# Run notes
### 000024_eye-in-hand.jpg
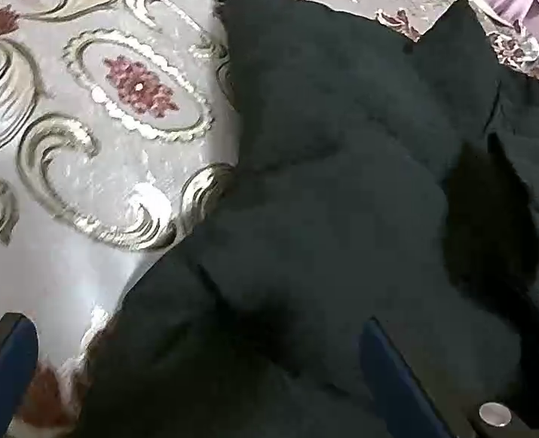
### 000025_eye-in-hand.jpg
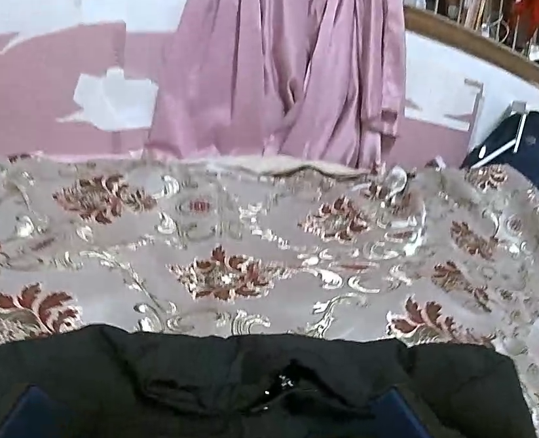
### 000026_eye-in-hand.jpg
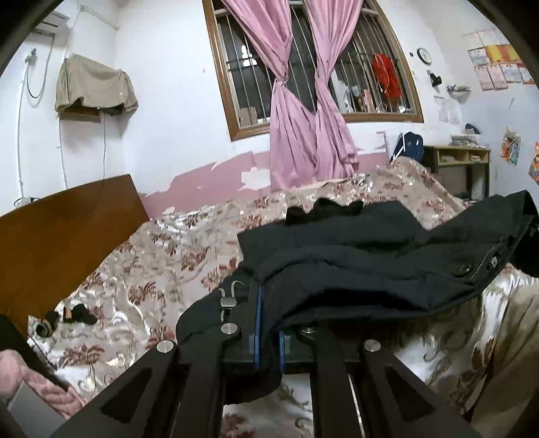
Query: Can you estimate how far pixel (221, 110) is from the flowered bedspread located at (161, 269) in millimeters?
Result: 1211 mm
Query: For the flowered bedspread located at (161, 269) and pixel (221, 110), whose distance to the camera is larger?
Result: pixel (221, 110)
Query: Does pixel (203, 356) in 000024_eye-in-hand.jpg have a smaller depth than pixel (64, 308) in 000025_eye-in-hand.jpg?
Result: yes
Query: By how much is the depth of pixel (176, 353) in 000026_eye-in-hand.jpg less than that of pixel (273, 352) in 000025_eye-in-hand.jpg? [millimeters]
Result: 236 mm
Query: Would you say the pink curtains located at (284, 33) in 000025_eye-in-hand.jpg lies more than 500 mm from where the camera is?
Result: yes
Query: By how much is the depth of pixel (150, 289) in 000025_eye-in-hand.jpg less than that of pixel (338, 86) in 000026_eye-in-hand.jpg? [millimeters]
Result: 805 mm
